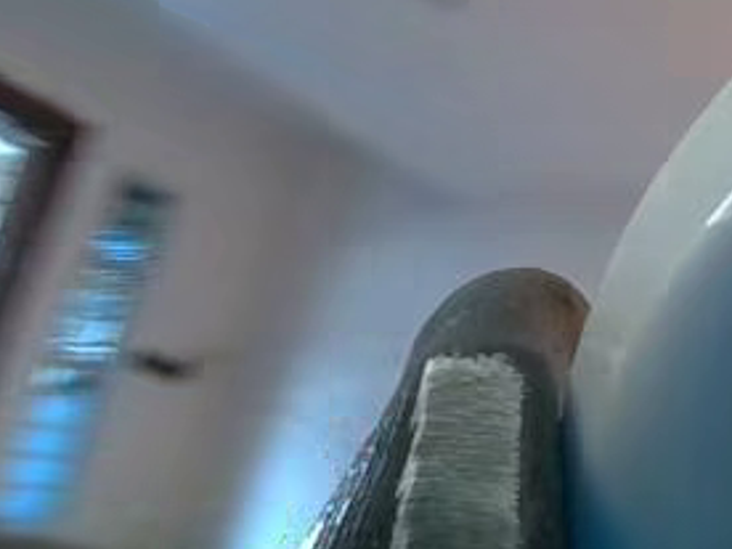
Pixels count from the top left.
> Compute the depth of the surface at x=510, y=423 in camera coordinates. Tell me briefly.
About 6.4 centimetres.
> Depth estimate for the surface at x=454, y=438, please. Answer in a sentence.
I'd estimate 6.2 centimetres.
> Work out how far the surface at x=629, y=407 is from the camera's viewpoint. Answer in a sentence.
I'd say 6.3 centimetres.
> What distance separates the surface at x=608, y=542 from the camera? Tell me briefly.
Approximately 6.4 centimetres.
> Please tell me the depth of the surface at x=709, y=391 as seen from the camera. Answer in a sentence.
It's roughly 6.1 centimetres from the lens.
